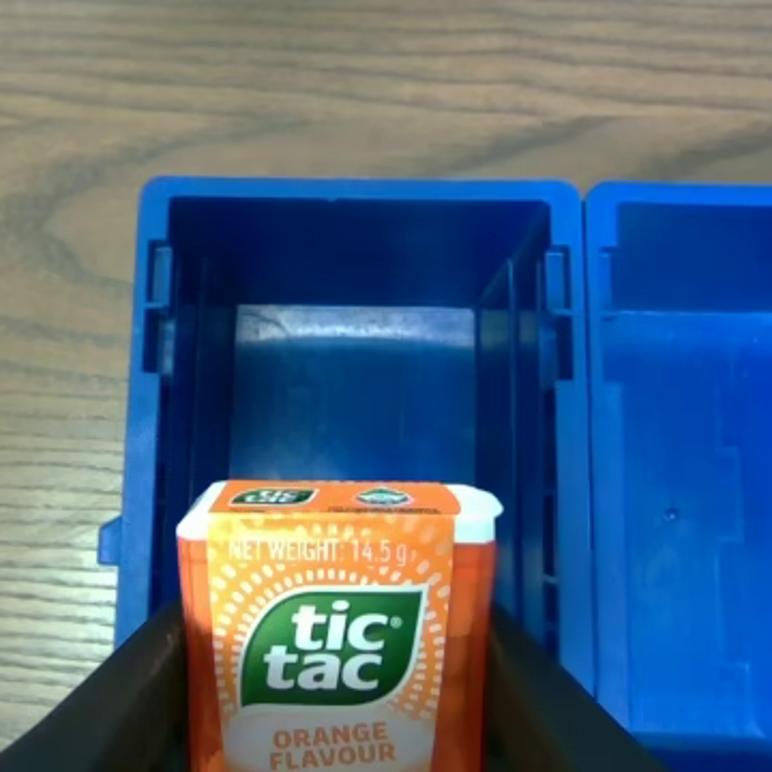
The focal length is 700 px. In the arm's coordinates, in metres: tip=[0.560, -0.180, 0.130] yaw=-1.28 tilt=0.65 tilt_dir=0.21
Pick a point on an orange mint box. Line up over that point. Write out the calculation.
Orange mint box: pixel (337, 622)
Where the gripper would land: (323, 645)
Gap right in the image ≈ 0.002 m
Gap up in the image ≈ 0.006 m
Image right, in the arm's axes = (cos(yaw), sin(yaw)) = (cos(-1.28), sin(-1.28)) = (0.287, -0.958)
Image up, in the arm's axes = (-sin(yaw), cos(yaw)) = (0.958, 0.287)
Move = gap right · image right + gap up · image up = 0.002 · (0.287, -0.958) + 0.006 · (0.958, 0.287) = (0.006, 0.000) m
New position = tip + move = (0.560, -0.180) + (0.006, 0.000) = (0.566, -0.180) m
Length of the move = √(0.006² + 0.000²) = 0.006 m
Lined up already (within 0.02 m)? 0.006 < 0.02, so yes
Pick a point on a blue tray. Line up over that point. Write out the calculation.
Blue tray: pixel (359, 198)
Where the gripper would land: (323, 645)
Gap right in the image ≈ 0.006 m
Gap up in the image ≈ 0.087 m
Image right, in the arm's axes = (cos(yaw), sin(yaw)) = (cos(-1.28), sin(-1.28)) = (0.287, -0.958)
Image up, in the arm's axes = (-sin(yaw), cos(yaw)) = (0.958, 0.287)
Move = gap right · image right + gap up · image up = 0.006 · (0.287, -0.958) + 0.087 · (0.958, 0.287) = (0.085, 0.019) m
New position = tip + move = (0.560, -0.180) + (0.085, 0.019) = (0.645, -0.161) m
Length of the move = √(0.085² + 0.019²) = 0.087 m
Lined up already (within 0.02 m)? 0.087 ≥ 0.02, so no
